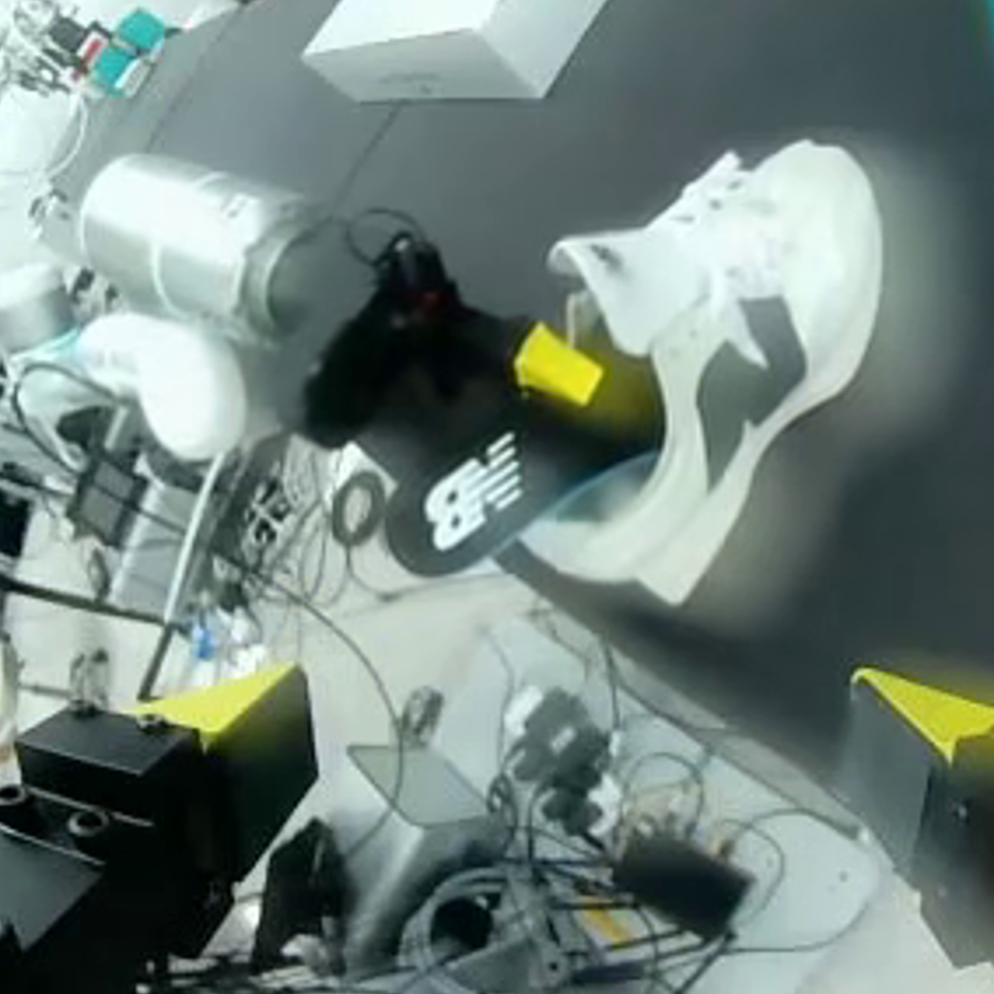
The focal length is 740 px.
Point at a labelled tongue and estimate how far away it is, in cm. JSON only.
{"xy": [638, 281], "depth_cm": 33.3}
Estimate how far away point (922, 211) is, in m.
0.41
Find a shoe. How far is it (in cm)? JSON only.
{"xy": [747, 292], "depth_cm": 36.2}
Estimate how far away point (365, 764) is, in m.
1.09
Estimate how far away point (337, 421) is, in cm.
36.6
